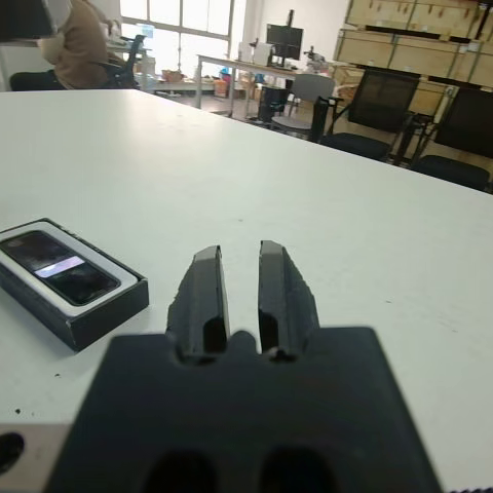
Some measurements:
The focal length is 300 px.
(1) How broad is the box located at [79, 324]? Answer in a sentence.
Solution: The box located at [79, 324] is approximately 0.05 meters in width.
(2) Determine whether the monitor located at [287, 38] is narrower than 0.2 meters.
Solution: No
